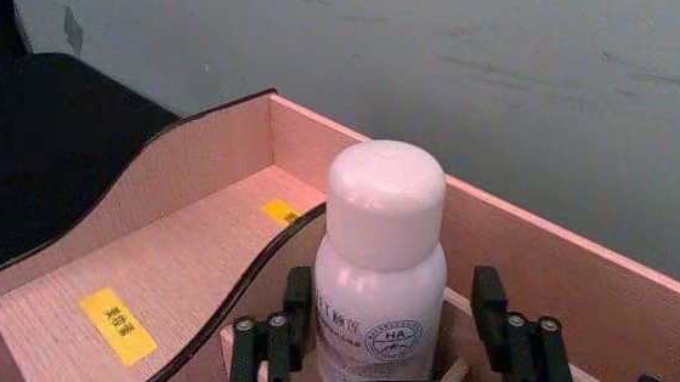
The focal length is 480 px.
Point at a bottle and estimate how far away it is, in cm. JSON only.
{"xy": [380, 264], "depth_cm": 13.8}
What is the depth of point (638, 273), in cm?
18.2
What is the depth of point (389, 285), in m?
0.140
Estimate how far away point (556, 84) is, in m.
0.274
